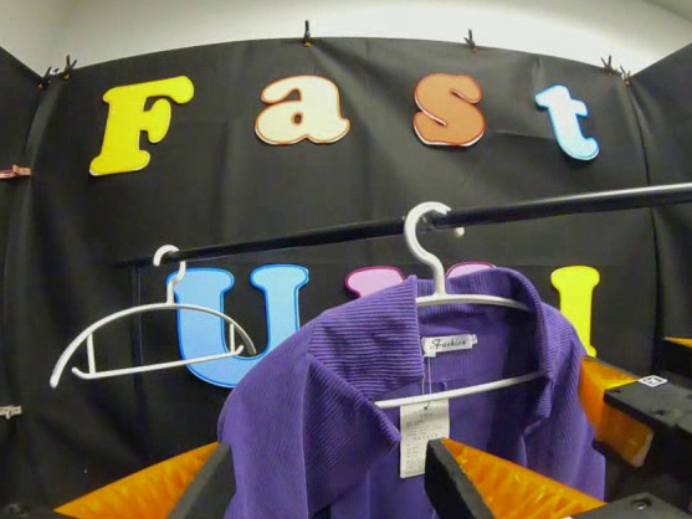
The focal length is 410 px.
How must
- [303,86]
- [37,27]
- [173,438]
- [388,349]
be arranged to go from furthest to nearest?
1. [37,27]
2. [303,86]
3. [173,438]
4. [388,349]

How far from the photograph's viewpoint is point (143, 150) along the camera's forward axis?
0.877 meters

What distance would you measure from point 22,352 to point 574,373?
1.137 meters

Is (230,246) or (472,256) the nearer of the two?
(230,246)

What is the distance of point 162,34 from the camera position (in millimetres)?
1238

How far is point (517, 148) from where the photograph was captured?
0.936 metres

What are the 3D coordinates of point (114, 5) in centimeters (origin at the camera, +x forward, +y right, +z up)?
(127.9, -108.2, 138.9)

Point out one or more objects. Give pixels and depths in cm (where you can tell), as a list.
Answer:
- empty white hanger (147, 337)
- purple corduroy shirt (327, 479): 29.3 cm
- black rail (588, 200): 24.7 cm

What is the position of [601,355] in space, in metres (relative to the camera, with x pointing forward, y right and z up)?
(0.849, 0.667, -0.280)

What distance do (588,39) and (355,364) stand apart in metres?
1.945

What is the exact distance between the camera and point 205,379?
78.7 centimetres

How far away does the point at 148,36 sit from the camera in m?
1.235

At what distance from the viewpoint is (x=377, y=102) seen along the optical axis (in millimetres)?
943

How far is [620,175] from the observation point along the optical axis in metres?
0.922

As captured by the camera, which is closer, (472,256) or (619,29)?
(472,256)

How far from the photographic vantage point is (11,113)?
76.8 centimetres

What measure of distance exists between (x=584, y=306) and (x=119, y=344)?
3.716ft

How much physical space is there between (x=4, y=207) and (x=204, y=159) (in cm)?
60.2
